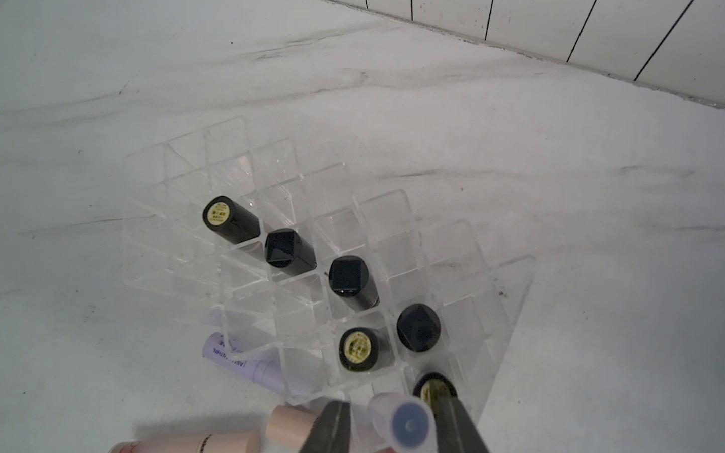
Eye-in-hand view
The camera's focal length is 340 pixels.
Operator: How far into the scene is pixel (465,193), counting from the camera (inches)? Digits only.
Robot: 9.9
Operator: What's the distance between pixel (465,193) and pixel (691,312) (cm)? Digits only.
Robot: 15.8
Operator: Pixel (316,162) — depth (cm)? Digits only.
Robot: 28.6
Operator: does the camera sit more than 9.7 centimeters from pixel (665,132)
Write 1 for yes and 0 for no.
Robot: 1
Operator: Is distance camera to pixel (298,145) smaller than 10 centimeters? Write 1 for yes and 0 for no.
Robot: 0
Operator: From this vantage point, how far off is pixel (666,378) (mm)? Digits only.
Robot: 187
